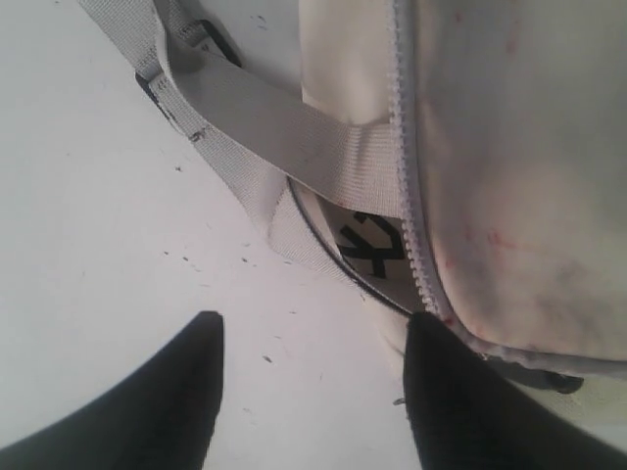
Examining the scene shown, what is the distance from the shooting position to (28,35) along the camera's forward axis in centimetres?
24.4

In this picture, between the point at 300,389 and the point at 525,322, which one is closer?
the point at 525,322

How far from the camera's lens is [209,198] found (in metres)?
0.259

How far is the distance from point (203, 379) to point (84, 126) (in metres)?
0.201

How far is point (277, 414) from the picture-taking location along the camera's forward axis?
0.287 metres

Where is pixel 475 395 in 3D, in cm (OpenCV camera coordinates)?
(2.7, 3.0, 8.1)

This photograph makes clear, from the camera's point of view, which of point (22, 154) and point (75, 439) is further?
point (22, 154)

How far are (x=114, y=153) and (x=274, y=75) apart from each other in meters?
0.094

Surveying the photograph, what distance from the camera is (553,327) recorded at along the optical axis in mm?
156

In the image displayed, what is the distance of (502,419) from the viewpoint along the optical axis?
0.074 meters

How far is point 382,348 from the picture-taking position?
27.3 centimetres

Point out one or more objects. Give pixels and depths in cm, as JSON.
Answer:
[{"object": "grey webbing strap", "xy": [275, 128], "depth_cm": 22.8}]

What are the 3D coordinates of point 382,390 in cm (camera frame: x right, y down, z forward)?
(4.1, 10.2, 28.1)

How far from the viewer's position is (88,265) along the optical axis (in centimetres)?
26.9

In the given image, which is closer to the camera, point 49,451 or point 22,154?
point 49,451

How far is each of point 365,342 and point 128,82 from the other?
0.188 meters

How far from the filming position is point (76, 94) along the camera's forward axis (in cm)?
24.9

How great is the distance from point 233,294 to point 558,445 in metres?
0.219
